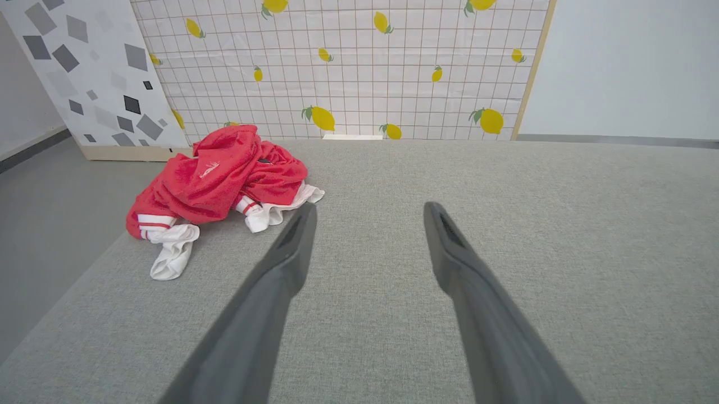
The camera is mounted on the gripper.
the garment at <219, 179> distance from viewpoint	27.4 centimeters
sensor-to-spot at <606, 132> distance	109.5 centimeters
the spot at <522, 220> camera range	29.1 centimeters
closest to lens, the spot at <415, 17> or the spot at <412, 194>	The spot at <412, 194>
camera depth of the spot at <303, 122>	99.9 centimeters
